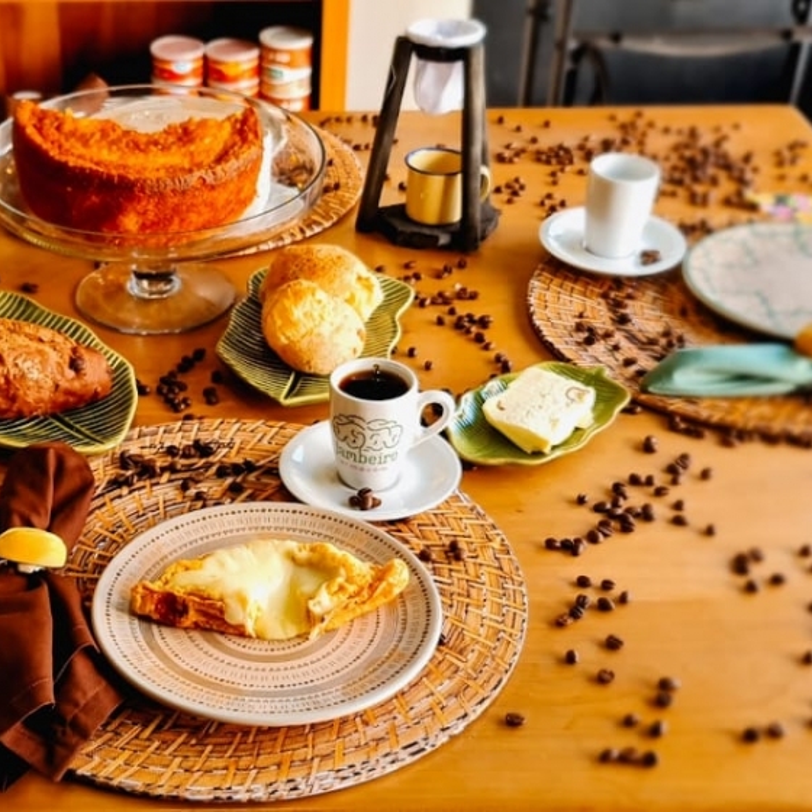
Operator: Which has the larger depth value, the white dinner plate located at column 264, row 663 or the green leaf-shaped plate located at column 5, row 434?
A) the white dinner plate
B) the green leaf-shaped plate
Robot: B)
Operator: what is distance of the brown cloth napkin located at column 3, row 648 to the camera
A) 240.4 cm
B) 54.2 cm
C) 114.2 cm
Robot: C)
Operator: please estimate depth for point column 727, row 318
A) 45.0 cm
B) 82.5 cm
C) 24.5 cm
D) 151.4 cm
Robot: D)
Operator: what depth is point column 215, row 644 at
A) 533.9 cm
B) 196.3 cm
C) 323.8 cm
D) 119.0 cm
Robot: D)
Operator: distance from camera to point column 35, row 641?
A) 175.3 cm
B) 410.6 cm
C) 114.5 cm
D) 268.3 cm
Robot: C)
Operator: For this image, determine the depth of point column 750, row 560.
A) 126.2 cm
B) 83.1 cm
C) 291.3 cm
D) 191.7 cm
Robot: A)
